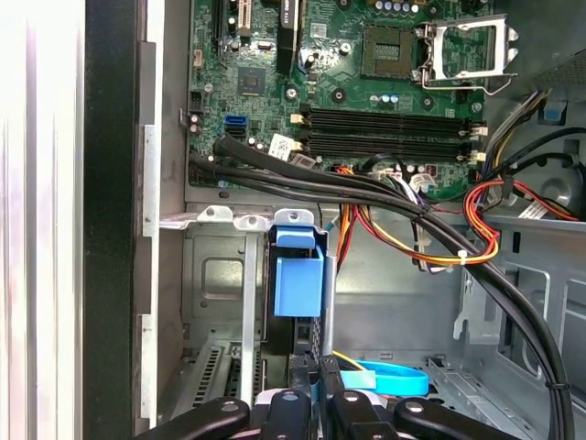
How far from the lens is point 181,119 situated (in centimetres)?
26.9

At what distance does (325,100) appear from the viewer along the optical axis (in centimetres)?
29.5

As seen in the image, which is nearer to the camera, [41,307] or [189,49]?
[189,49]

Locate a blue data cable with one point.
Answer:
[384, 376]

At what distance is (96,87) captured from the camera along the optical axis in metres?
0.134

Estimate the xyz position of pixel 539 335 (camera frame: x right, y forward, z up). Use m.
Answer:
(0.142, 0.206, -0.064)

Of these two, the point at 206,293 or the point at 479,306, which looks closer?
the point at 479,306

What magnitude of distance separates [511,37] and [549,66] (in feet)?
0.153

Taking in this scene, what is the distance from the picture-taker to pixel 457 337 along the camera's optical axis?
0.273m

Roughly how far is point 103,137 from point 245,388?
0.122 meters

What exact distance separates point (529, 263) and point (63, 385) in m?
0.387

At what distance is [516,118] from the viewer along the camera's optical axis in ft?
0.970

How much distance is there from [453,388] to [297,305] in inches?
7.62

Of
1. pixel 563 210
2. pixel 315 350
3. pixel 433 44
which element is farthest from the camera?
pixel 563 210

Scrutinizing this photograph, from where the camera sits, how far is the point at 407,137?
0.983ft

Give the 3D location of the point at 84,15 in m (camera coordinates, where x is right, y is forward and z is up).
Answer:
(-0.077, 0.132, 0.077)

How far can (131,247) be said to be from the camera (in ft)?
0.455

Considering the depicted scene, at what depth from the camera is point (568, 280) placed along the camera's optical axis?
0.701 feet
